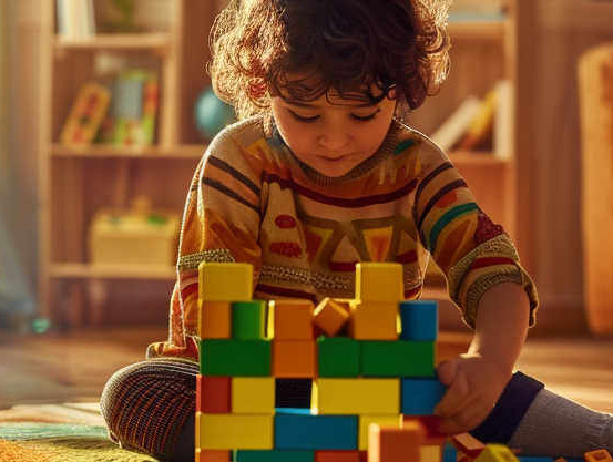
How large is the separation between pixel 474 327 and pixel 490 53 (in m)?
2.33

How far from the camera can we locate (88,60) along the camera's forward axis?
3644 mm

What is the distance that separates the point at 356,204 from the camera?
1455mm

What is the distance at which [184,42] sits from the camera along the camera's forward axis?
346cm

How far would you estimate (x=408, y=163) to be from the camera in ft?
4.81

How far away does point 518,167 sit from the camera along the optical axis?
10.8 feet

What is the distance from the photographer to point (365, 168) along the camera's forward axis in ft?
4.77

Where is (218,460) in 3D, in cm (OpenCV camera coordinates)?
(-7, 18, 112)

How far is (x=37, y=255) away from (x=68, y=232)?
14cm

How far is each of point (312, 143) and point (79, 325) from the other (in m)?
2.27

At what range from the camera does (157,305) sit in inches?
147

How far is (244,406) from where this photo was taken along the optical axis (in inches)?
43.2

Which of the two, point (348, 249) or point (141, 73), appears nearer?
point (348, 249)

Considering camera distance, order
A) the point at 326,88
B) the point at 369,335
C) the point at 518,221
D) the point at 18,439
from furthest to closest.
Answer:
the point at 518,221 → the point at 18,439 → the point at 326,88 → the point at 369,335

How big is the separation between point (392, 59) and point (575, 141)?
90.7 inches

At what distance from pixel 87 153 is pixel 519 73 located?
42.9 inches

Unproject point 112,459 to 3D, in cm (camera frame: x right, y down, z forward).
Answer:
(-20, 24, 146)

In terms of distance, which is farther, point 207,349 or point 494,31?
point 494,31

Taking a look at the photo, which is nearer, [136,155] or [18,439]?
[18,439]

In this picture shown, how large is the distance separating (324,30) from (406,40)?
0.09 m

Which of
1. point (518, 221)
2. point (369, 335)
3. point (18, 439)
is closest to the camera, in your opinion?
point (369, 335)

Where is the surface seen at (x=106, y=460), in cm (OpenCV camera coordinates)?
(-21, 24, 145)

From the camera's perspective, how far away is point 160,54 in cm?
366
